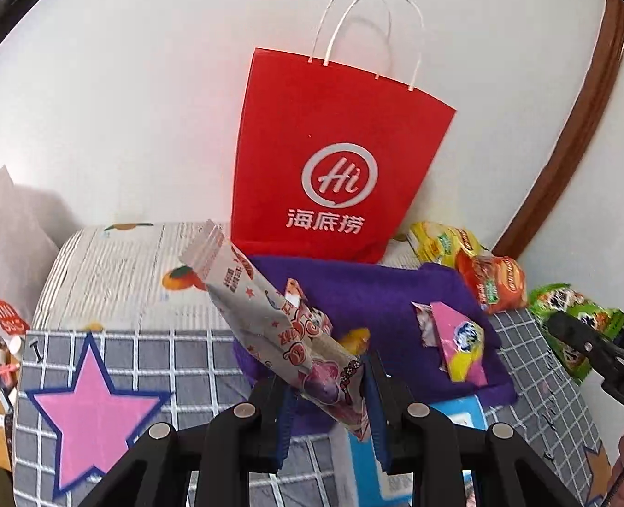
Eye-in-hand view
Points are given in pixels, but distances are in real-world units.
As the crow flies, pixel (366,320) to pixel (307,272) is 3.8in.
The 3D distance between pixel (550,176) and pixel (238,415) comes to 30.4in.
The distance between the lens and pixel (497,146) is 17.6in.
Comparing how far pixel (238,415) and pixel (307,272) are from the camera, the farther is pixel (307,272).
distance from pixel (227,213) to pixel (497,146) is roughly 20.5in
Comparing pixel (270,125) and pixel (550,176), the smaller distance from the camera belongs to pixel (270,125).
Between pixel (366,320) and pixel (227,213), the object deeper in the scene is pixel (227,213).
